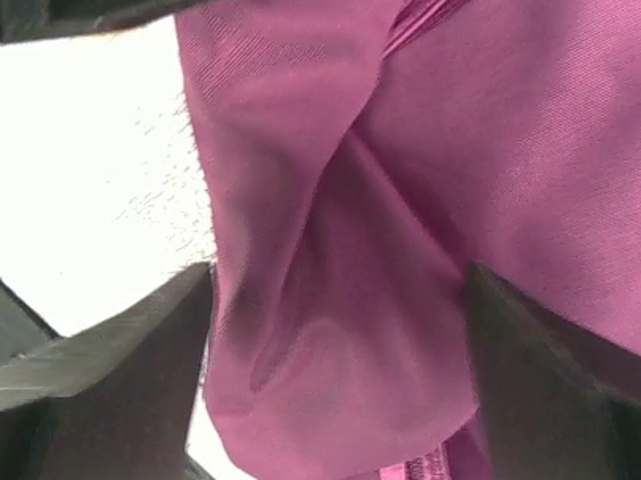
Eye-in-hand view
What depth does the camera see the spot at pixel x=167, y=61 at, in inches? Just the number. 7
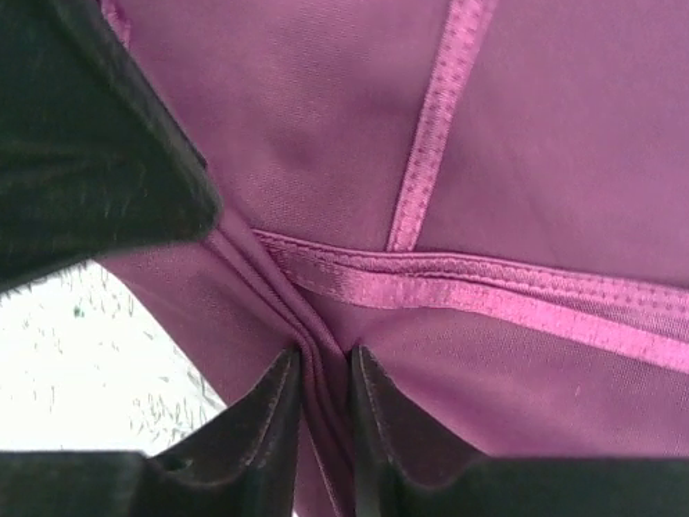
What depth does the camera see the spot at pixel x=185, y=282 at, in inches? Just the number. 6
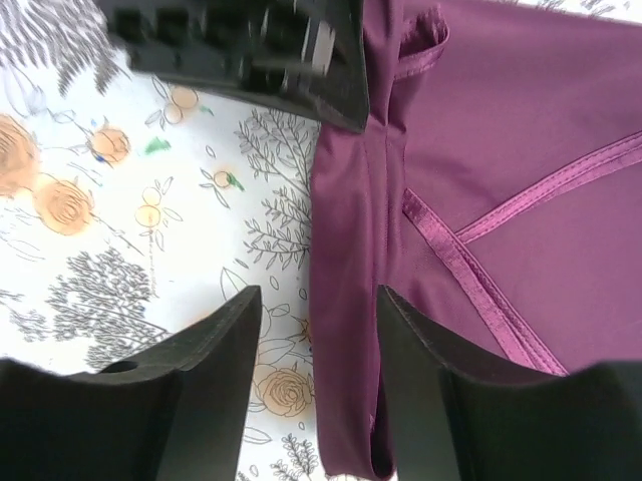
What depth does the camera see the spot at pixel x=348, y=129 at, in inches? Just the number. 6
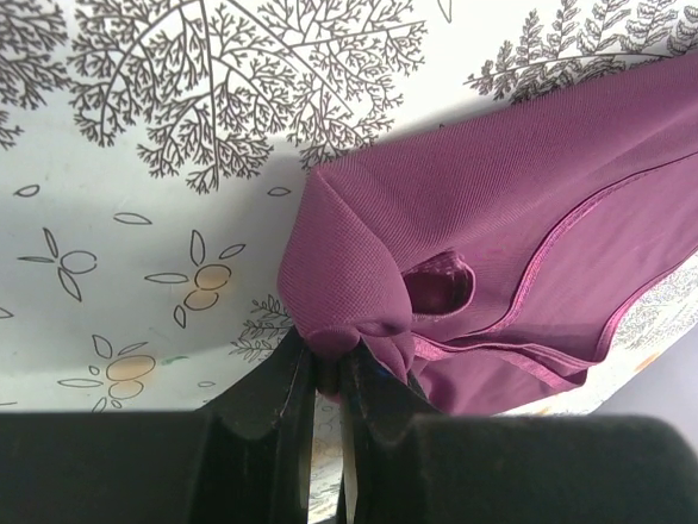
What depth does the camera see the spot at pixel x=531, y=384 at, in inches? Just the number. 11
